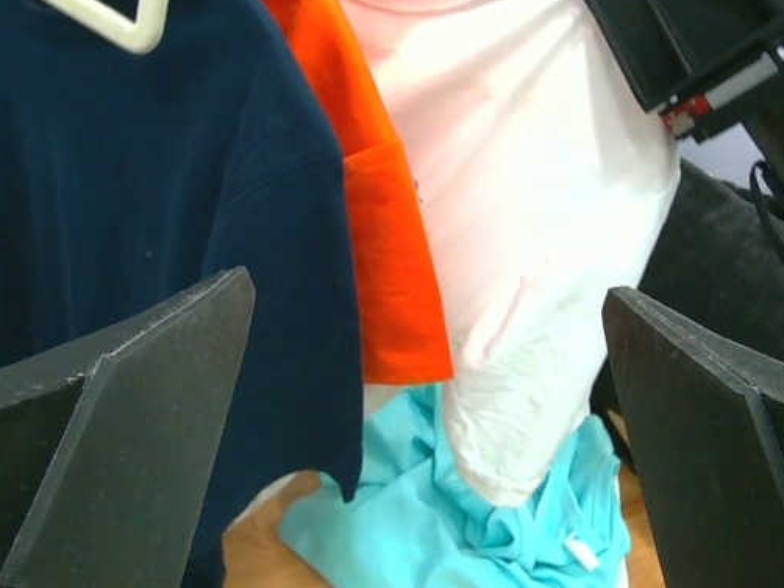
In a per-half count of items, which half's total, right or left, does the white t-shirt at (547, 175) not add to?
Left
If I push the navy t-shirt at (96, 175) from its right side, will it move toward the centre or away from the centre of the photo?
Away from the centre
